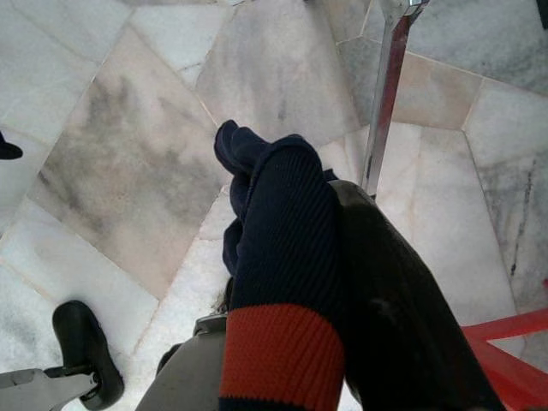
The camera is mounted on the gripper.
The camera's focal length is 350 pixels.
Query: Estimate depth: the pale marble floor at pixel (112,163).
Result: 64.1 centimetres.
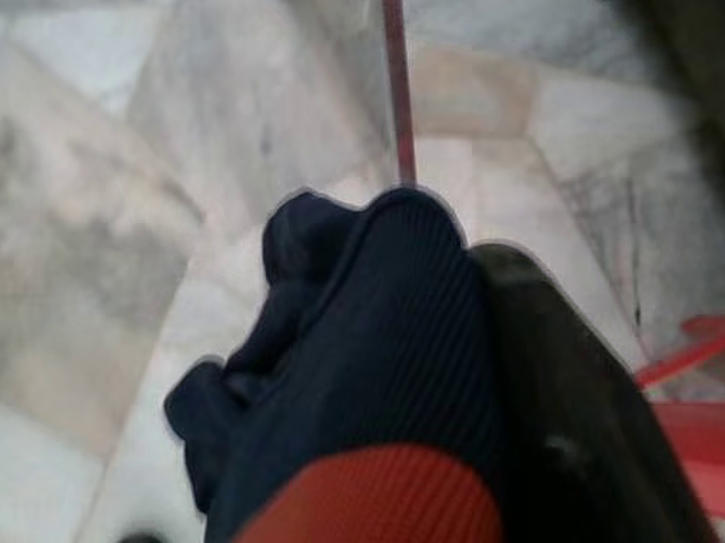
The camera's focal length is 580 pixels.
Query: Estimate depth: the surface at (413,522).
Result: 6.8 centimetres.
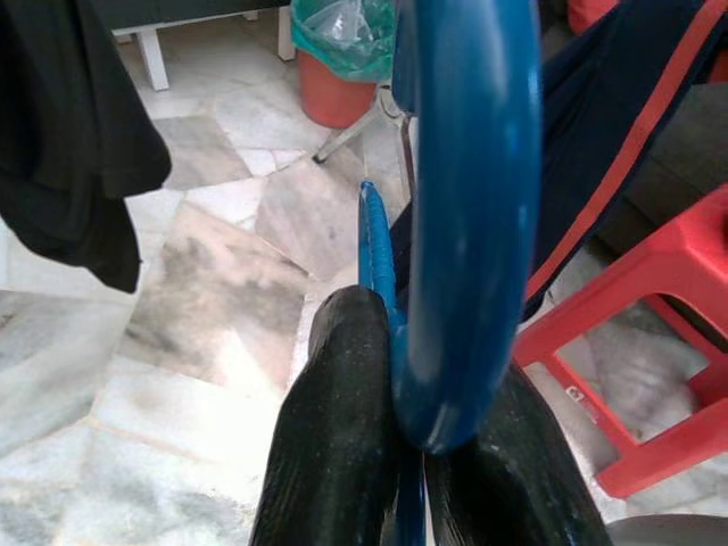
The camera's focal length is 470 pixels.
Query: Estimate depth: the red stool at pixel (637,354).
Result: 103.2 centimetres.
